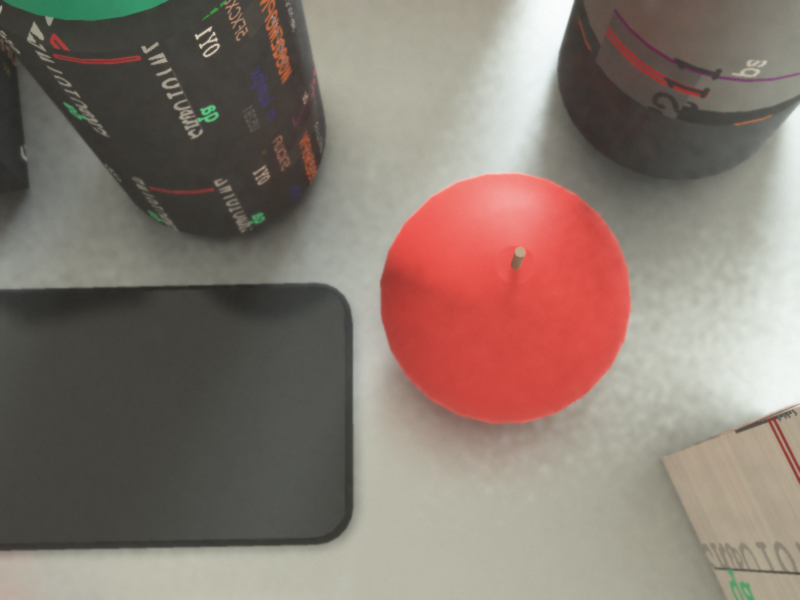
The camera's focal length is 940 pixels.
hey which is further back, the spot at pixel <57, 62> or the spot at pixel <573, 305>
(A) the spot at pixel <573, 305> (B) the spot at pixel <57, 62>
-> (A)
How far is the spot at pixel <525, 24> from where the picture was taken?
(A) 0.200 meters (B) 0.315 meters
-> (B)
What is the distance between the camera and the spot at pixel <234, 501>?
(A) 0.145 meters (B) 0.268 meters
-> (B)
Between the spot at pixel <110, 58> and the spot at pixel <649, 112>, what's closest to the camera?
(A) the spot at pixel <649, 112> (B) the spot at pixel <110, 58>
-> (B)
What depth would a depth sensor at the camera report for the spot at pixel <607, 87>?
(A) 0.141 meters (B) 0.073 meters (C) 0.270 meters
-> (C)
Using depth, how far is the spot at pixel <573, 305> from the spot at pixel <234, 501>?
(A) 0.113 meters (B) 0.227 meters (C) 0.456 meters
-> (A)
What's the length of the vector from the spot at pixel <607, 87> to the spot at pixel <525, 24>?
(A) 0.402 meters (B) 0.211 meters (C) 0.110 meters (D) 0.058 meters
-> (D)
